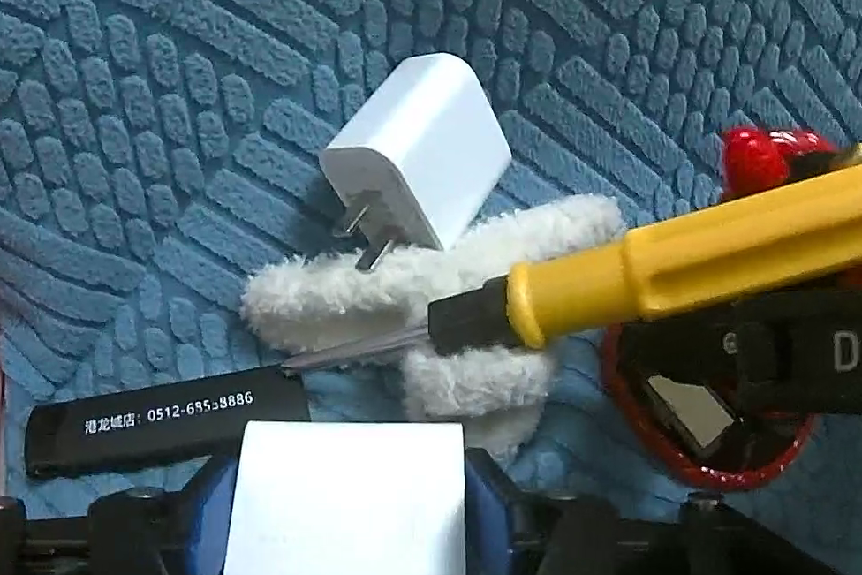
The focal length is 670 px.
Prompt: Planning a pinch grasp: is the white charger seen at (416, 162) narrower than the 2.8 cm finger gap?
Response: no

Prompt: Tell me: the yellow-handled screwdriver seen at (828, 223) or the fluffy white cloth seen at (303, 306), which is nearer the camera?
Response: the yellow-handled screwdriver

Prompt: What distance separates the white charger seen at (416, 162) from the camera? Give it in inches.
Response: 6.3 in

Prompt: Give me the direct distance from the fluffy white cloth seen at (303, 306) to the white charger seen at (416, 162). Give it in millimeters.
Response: 48 mm

